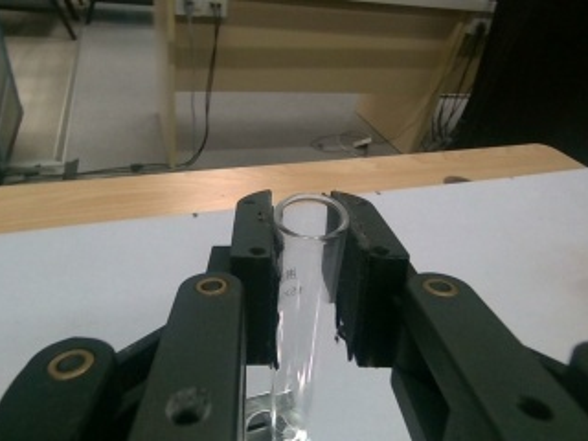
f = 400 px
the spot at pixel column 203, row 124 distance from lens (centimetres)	155
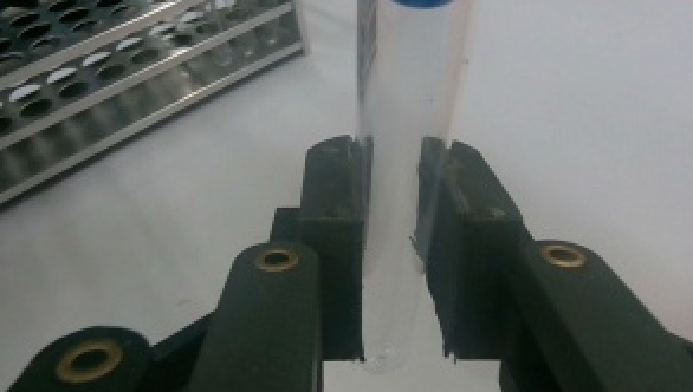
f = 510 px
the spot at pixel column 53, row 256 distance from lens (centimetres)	27
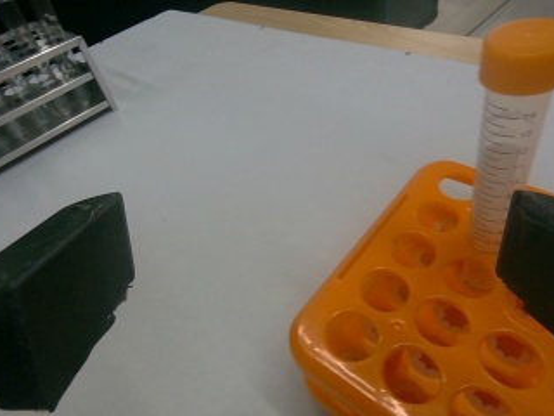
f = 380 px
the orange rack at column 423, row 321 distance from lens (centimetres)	13
